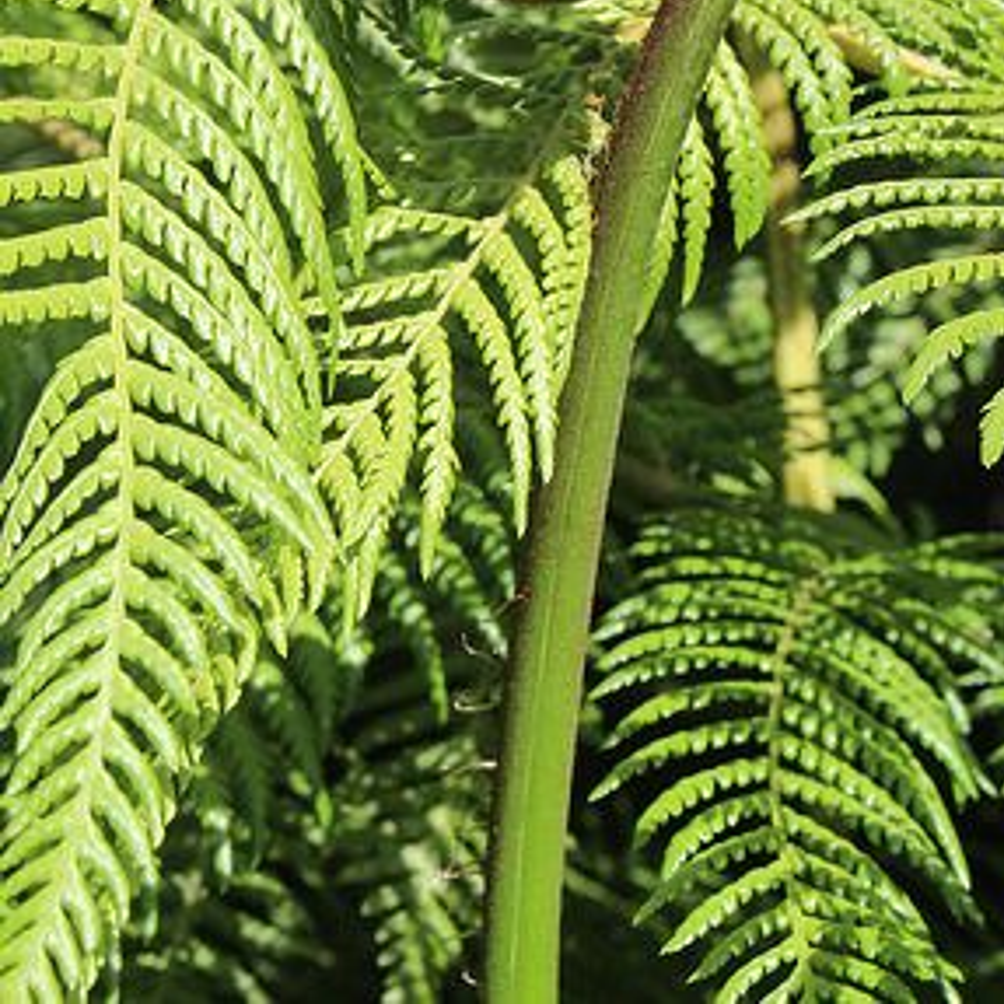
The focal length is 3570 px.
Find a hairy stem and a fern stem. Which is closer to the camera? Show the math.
Hairy stem: pixel (613, 306), depth ≈ 65.1 cm
Fern stem: pixel (792, 309), depth ≈ 95.8 cm
Depths: 65.1 < 95.8
Closer: hairy stem
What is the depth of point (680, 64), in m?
0.651
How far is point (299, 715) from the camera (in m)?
0.839
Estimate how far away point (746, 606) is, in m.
0.822
